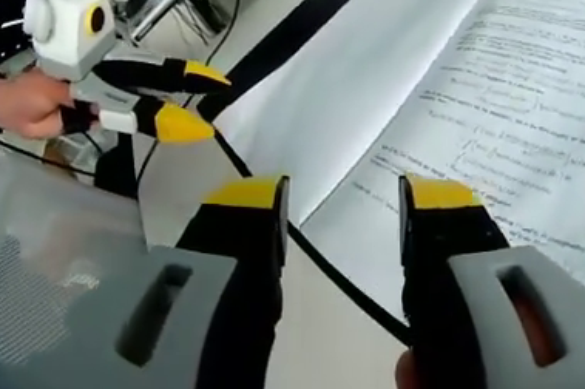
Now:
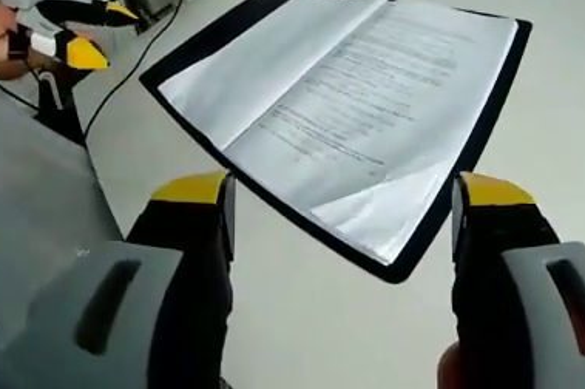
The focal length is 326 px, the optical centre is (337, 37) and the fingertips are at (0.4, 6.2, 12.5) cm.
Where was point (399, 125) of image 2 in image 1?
out of view
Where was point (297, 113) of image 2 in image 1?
[414, 158]
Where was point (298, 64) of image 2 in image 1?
[406, 67]
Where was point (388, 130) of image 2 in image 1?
[582, 176]
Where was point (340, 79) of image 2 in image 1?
[479, 87]
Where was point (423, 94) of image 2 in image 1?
out of view
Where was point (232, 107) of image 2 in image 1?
[312, 149]
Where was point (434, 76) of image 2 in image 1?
out of view
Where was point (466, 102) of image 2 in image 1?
out of view
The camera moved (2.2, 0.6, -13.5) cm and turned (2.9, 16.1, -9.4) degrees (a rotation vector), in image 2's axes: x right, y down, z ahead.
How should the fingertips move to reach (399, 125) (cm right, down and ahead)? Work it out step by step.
Match in image 1: out of view, so can't triangulate
Depth by eye ≈ 26.3 cm
Right of the camera ≈ 5.2 cm
Down from the camera ≈ 7.4 cm
From the fingertips = (right, down, depth) − fingertips = (5.2, 7.4, 26.3) − (0.4, 6.2, 12.5) = (4.8, 1.2, 13.8) cm
Is that point where the fingertips would close? no
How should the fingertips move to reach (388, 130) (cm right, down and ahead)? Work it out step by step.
Match in image 1: (582, 176)
Lens distortion: too large to triangulate
Depth by eye ≈ 26.1 cm
Right of the camera ≈ 4.2 cm
Down from the camera ≈ 7.7 cm
From the fingertips = (right, down, depth) − fingertips = (4.2, 7.7, 26.1) − (0.4, 6.2, 12.5) = (3.8, 1.5, 13.6) cm
Is that point where the fingertips would close? no
